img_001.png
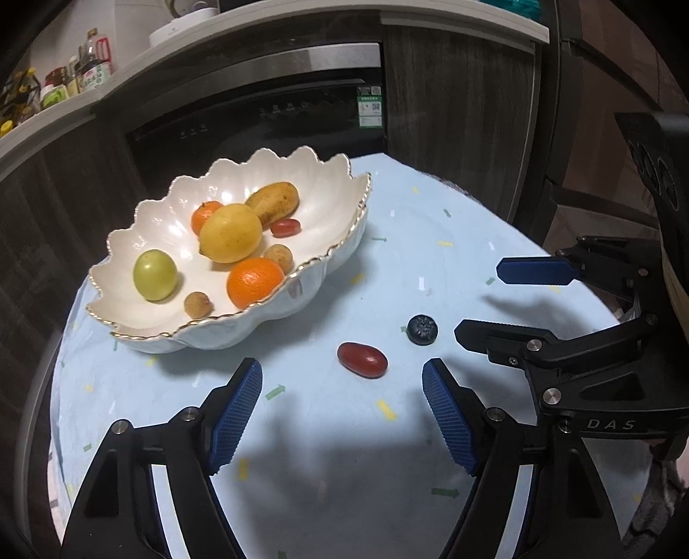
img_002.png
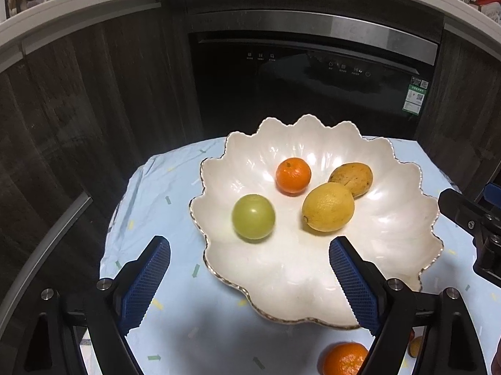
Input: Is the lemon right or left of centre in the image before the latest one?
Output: Left.
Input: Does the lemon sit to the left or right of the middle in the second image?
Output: Right.
